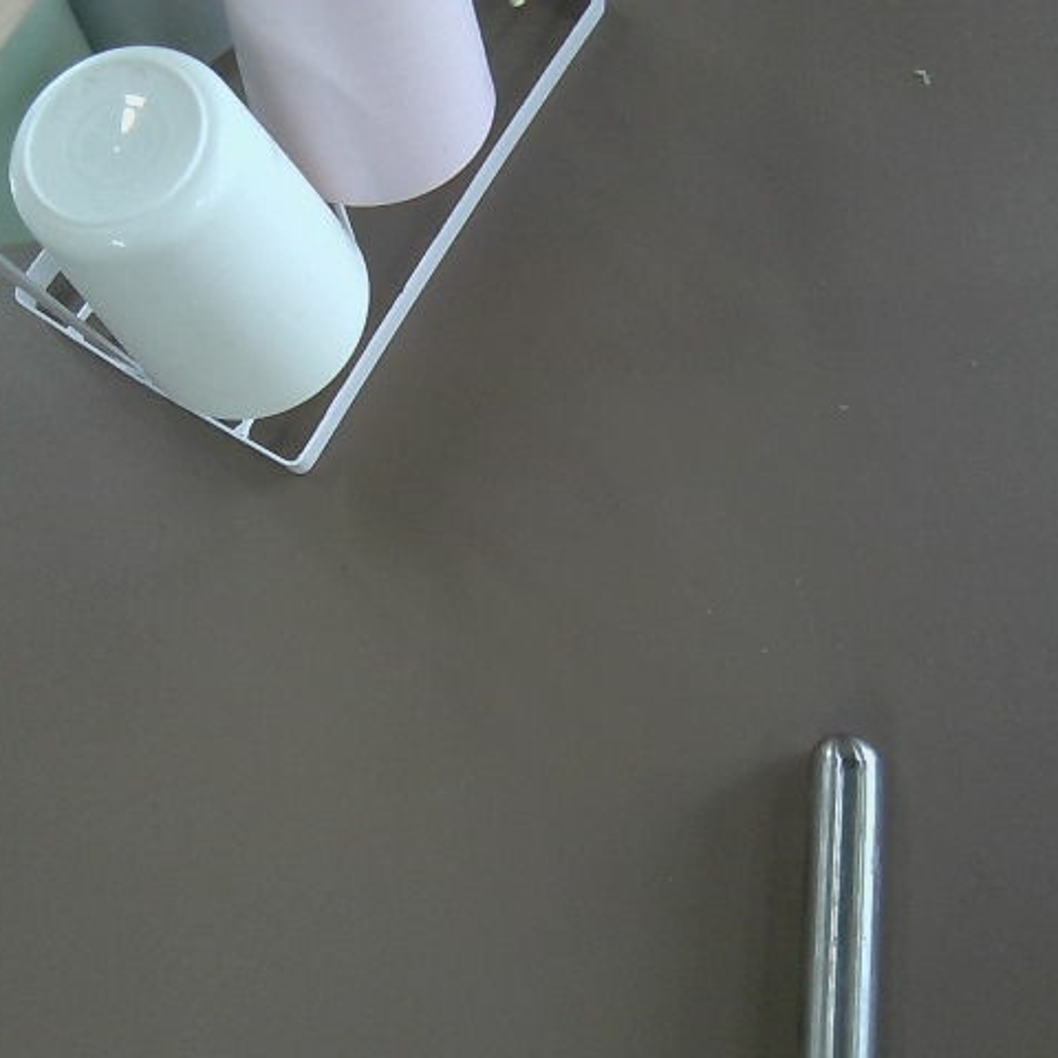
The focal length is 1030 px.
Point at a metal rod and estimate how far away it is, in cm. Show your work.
Position in the image: (845, 898)
Opposite edges: (810, 896), (878, 898)
Span in pixels = √((878 − 810)² + (898 − 896)²) = 68 px
Physical span ≈ 2.2 cm
Distance = focal length × physical span ÷ span in pixels = 1030 × 2.2 ÷ 68 = 33.3 cm
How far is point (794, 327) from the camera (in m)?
0.387
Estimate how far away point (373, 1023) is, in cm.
35.5
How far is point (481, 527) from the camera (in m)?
0.381
